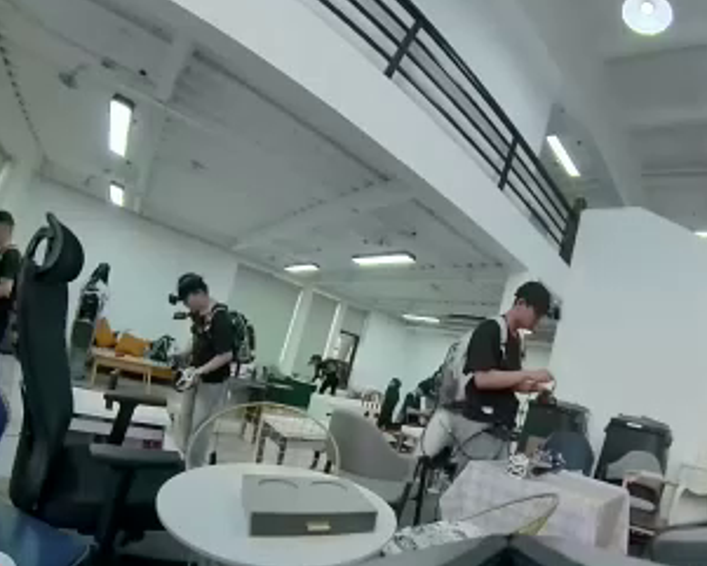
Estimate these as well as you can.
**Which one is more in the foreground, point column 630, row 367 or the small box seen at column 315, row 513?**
the small box seen at column 315, row 513

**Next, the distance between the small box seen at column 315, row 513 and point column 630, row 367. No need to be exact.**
3.5 m

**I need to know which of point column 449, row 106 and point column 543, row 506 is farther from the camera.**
point column 449, row 106

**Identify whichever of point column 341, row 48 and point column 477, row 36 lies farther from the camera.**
point column 477, row 36

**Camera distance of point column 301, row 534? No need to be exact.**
0.6 m

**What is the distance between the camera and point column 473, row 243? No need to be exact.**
3.9 m

